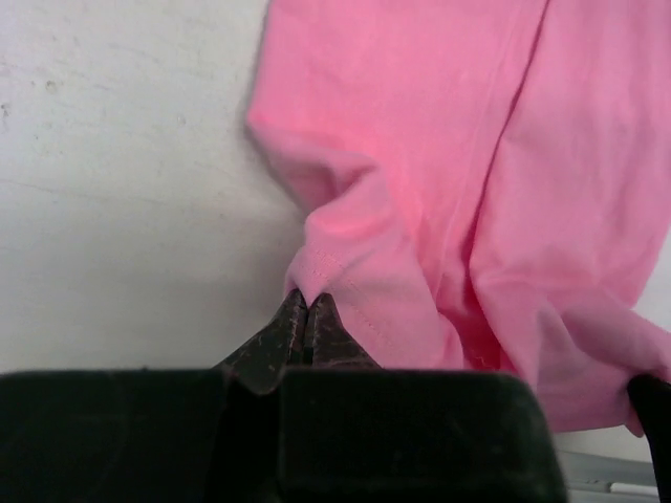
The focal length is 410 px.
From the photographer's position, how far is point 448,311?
8.30 inches

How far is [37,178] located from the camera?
7.01 inches

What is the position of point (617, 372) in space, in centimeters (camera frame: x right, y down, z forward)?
(14.3, 5.8, 20.1)

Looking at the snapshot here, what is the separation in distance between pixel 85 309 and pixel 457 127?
0.199 metres

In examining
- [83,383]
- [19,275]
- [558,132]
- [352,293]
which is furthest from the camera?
[558,132]

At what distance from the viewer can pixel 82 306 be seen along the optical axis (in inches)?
7.46

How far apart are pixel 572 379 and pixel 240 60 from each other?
0.219 metres

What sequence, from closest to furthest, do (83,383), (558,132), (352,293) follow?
1. (83,383)
2. (352,293)
3. (558,132)

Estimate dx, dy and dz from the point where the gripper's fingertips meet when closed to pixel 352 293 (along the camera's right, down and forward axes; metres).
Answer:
(0.015, -0.002, 0.013)

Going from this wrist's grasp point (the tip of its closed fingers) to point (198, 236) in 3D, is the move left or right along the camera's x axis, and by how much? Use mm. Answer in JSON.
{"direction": "left", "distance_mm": 55}

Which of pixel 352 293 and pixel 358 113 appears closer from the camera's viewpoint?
pixel 352 293

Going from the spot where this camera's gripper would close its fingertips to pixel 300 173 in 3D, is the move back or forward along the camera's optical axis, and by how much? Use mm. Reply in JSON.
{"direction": "forward", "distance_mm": 41}

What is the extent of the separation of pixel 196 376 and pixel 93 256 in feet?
0.589

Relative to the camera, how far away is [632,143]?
0.708ft

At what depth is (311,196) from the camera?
19.5 centimetres

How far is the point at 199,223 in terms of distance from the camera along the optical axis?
19.2 centimetres

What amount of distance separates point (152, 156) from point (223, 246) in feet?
0.168

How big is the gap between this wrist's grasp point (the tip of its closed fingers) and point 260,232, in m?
0.062

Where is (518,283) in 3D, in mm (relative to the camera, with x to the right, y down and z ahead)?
(96, 14, 206)

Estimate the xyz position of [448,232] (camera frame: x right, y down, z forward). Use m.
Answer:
(0.060, -0.012, 0.205)

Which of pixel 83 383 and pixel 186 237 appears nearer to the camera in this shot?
pixel 83 383

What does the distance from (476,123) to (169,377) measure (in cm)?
20.7

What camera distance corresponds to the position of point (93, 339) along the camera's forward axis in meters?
0.193

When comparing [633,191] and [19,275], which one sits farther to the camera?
[633,191]

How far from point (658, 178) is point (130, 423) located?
0.915ft

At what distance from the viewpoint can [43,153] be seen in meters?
0.177

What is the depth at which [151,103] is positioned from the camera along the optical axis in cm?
18.1
